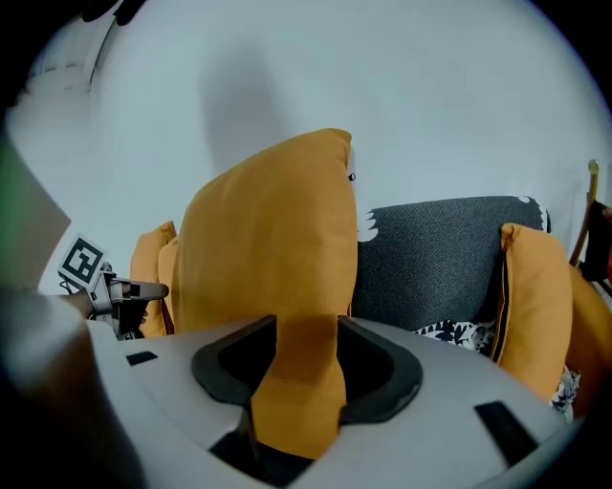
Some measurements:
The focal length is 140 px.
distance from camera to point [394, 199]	23.6 cm
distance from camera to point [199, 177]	32.0 cm
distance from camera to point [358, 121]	18.9 cm
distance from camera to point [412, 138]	17.7 cm
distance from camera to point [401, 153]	19.5 cm
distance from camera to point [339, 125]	20.0 cm
